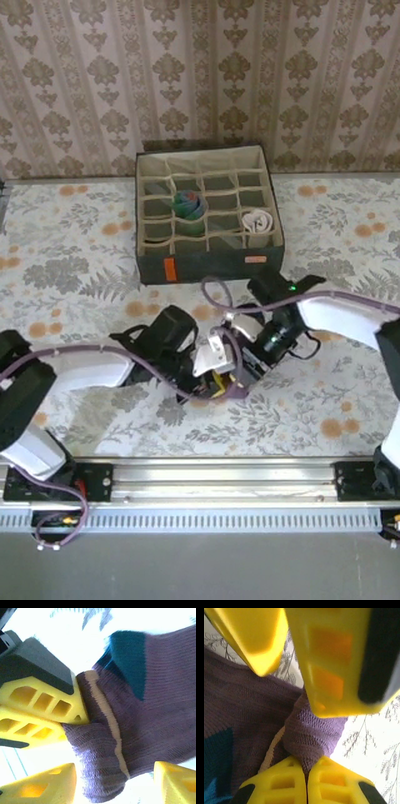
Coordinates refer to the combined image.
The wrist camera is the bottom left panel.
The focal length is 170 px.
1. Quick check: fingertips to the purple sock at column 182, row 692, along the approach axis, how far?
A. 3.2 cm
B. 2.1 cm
A. 3.2 cm
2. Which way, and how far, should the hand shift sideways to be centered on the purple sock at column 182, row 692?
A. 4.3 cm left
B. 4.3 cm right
B. 4.3 cm right
